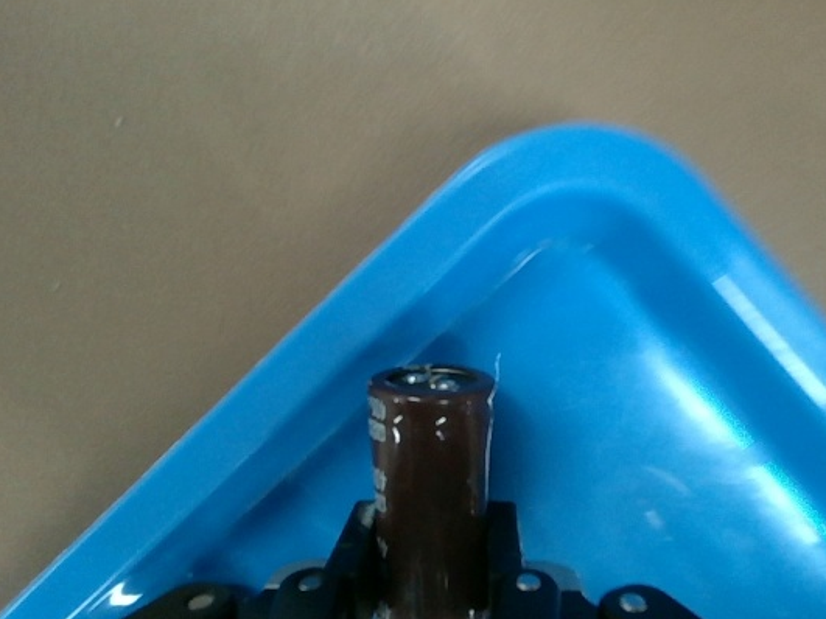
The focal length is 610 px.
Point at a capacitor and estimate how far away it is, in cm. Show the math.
Position in the image: (431, 496)
Endpoints: (375, 507), (486, 507)
Size in the image = 486 - 375 = 111 px
Physical size ≈ 2.5 cm
Depth = focal length × physical size / size in the image = 610 × 2.5 / 111 = 13.7 cm
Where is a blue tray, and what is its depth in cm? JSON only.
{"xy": [280, 416], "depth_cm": 13.6}
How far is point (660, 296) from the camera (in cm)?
15.1
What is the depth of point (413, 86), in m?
0.157
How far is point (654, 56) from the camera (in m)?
0.152
